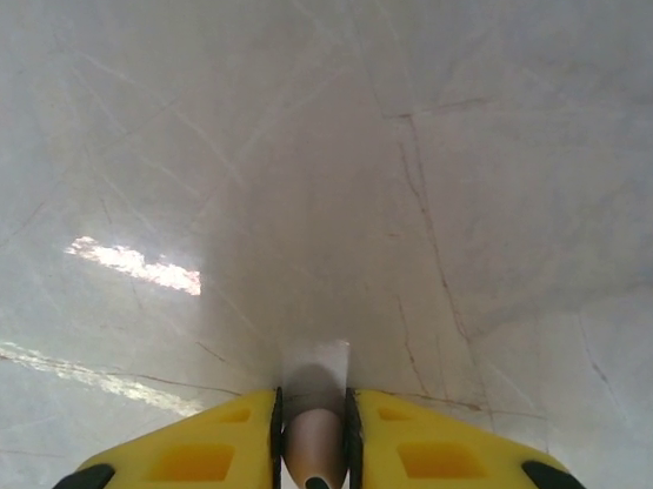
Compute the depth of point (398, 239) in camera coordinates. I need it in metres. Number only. 0.078
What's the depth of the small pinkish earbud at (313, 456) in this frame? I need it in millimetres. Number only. 84
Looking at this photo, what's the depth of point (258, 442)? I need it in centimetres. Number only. 6.9
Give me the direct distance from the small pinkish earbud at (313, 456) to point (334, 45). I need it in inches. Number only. 2.7
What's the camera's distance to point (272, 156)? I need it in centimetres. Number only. 7.3
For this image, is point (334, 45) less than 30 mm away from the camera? No
